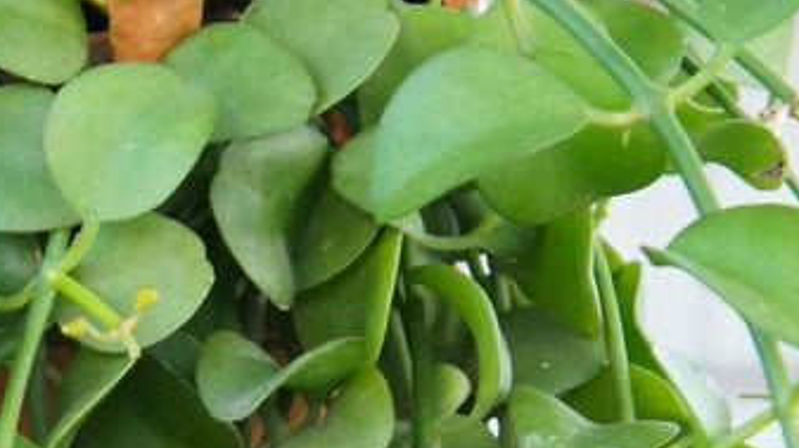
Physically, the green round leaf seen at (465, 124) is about 1.0 inches in length.
